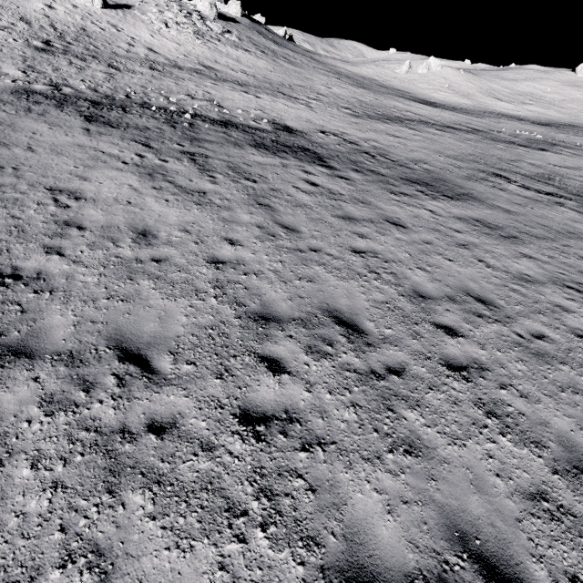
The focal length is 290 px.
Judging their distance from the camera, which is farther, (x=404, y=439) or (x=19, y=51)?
(x=19, y=51)

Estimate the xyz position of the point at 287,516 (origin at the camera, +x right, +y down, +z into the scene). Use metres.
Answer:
(-0.05, 2.78, 3.60)

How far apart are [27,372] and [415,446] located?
6.09m

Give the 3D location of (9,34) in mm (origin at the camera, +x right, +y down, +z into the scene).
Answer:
(-23379, -21339, 24172)

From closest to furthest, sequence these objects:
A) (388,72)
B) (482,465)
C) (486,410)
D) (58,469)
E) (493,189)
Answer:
(58,469) < (482,465) < (486,410) < (493,189) < (388,72)

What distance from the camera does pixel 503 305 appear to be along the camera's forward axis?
7.66 meters

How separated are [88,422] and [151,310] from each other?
7.37ft

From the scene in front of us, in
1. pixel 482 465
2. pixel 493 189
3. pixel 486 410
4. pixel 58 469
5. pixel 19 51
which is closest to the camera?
pixel 58 469

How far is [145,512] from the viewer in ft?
11.3

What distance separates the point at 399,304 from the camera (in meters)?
7.06

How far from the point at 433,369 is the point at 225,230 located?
20.8ft

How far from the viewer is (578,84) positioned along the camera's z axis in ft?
257

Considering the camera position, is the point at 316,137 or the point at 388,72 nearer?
the point at 316,137

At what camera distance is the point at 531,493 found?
4230 mm

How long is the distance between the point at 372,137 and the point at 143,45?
94.0 feet

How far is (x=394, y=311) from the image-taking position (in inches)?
270

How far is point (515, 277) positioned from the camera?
885 cm

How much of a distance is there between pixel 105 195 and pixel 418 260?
973 cm

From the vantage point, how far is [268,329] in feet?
19.2

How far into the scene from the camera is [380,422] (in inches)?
185

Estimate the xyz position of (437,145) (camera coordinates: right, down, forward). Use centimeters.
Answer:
(1088, -1088, 2169)

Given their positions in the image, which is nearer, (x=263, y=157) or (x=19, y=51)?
(x=263, y=157)

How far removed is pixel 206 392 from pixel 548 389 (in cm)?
653
